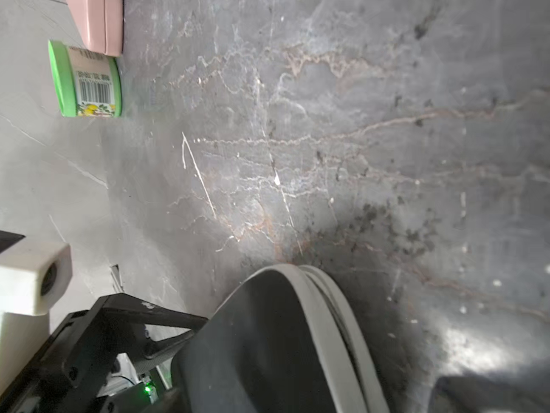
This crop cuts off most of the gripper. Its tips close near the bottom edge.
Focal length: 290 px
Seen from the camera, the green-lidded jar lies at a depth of twenty-nine centimetres.
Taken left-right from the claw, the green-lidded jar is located twenty-three centimetres left.
